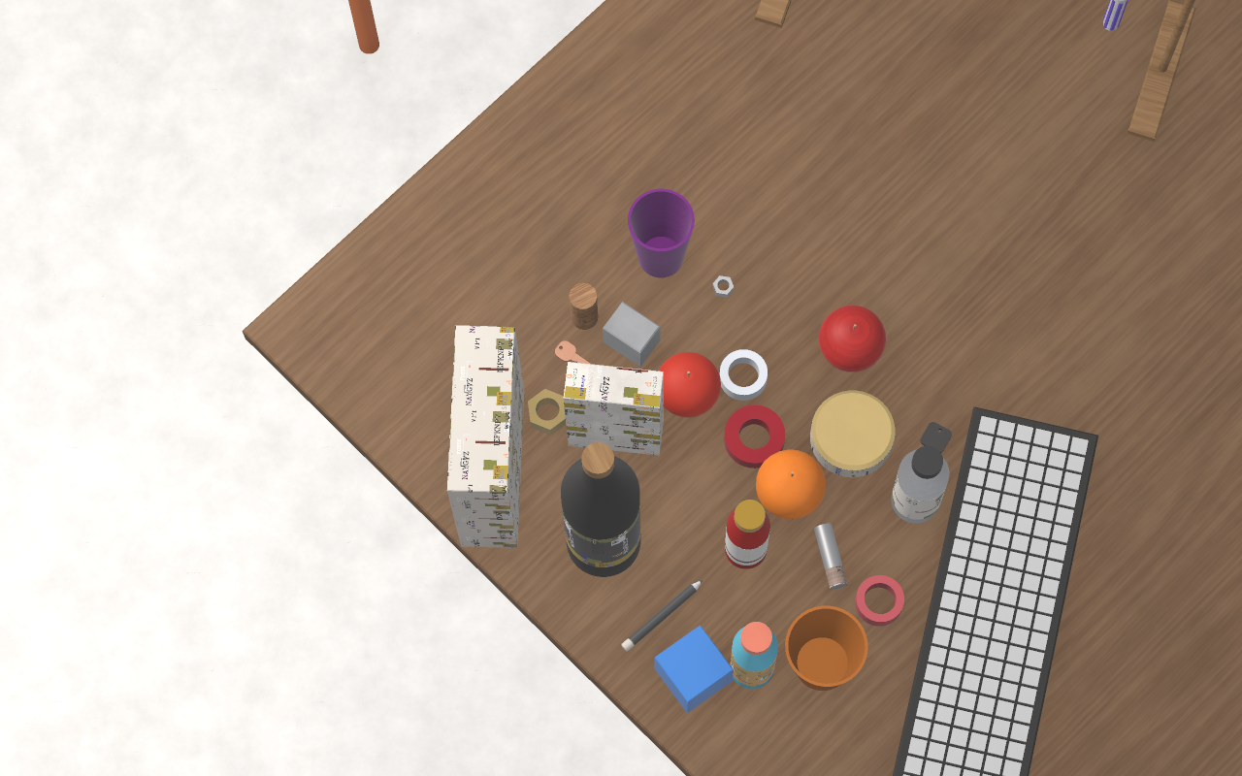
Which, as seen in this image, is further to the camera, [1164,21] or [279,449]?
[279,449]

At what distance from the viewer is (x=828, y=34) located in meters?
3.165

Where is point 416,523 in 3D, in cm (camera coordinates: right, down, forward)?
(-26.3, 17.4, 379.7)

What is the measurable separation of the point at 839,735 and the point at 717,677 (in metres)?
0.143

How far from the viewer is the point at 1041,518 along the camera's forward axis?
2.983m

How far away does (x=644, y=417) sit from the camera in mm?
2903

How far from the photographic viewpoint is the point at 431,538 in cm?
379.1

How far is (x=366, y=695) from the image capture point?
372.9cm

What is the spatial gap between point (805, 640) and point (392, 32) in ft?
4.519

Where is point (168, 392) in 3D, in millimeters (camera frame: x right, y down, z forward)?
(-592, 6, 3855)

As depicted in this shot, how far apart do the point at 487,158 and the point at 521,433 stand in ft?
1.027

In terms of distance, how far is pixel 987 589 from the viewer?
9.714 feet

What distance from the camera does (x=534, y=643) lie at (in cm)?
374.7

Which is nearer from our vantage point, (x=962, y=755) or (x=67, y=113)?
(x=962, y=755)

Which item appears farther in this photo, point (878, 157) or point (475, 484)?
point (878, 157)

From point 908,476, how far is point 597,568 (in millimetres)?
326

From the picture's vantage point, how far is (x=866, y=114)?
10.290 ft
